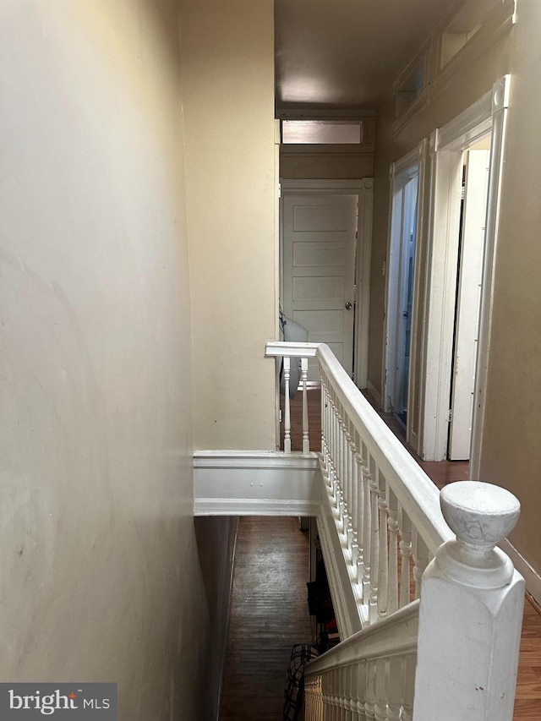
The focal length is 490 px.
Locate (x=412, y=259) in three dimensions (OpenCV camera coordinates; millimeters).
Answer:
(1251, -883, 4289)

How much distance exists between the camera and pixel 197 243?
8.71 feet

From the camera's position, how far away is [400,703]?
995 mm

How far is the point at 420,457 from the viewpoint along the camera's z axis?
3.45 metres

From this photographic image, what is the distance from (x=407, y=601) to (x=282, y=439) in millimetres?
2349

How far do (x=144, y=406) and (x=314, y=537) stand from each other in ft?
12.2

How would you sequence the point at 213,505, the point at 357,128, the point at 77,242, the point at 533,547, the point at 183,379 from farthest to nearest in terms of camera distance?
the point at 357,128 > the point at 213,505 > the point at 183,379 > the point at 533,547 > the point at 77,242

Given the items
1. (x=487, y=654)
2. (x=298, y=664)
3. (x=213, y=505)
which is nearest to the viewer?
(x=487, y=654)

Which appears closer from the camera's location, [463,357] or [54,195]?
[54,195]

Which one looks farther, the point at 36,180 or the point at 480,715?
the point at 36,180

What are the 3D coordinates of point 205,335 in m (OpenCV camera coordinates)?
(-0.37, -0.14, 2.76)

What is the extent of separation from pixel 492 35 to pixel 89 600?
9.11ft

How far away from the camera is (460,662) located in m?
0.62

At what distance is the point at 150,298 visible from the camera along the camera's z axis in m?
1.80

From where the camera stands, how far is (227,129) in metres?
2.54

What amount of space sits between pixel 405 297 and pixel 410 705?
3738mm

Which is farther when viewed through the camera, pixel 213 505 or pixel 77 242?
pixel 213 505

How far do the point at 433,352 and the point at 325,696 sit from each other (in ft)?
6.90

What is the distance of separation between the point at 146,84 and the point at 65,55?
767 millimetres

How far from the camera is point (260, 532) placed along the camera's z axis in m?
5.99

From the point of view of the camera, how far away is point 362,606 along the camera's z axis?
1669 mm

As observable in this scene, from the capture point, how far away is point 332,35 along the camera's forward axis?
317 centimetres

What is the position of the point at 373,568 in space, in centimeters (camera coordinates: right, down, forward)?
(33, 67, 157)
